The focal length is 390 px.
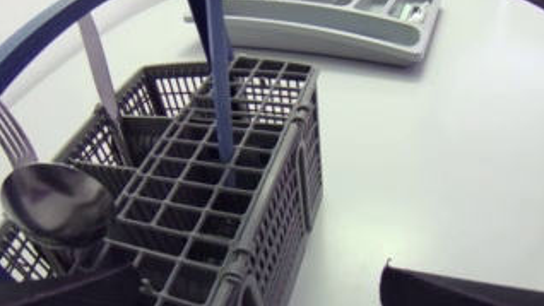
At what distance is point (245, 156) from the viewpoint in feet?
0.658

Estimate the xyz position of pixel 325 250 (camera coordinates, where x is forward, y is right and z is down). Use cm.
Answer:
(28.6, 4.1, 7.4)

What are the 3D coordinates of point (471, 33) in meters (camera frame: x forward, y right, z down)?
(0.540, 0.317, -0.194)

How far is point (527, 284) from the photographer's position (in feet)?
0.759

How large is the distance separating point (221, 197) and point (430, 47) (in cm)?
45.2

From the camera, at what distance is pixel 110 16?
0.802 metres

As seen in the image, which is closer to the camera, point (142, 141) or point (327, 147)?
point (142, 141)

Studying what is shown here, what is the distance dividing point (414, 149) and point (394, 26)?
233 millimetres

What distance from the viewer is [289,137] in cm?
20.4

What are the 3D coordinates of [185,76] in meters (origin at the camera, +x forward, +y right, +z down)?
(0.300, -0.068, -0.062)

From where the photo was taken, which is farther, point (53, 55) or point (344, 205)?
point (53, 55)

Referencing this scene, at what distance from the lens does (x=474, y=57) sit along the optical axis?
482 mm

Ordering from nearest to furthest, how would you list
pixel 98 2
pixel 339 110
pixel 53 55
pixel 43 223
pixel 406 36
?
pixel 43 223 < pixel 98 2 < pixel 339 110 < pixel 406 36 < pixel 53 55

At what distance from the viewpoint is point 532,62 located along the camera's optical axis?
460 millimetres

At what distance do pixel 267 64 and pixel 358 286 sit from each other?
0.169 metres

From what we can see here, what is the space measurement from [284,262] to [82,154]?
5.93 inches

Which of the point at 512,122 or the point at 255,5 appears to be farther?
the point at 255,5

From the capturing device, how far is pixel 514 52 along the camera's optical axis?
1.595 feet

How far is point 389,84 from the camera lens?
450 mm

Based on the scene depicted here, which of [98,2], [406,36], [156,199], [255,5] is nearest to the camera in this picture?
[98,2]

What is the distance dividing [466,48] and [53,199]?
553 millimetres

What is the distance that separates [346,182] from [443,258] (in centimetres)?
11.2

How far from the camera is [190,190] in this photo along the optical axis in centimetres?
18.6
